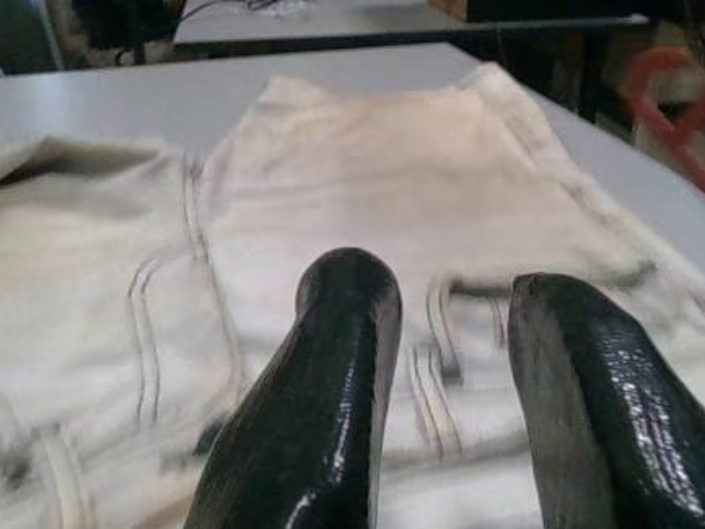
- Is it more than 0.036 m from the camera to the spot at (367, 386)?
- Yep.
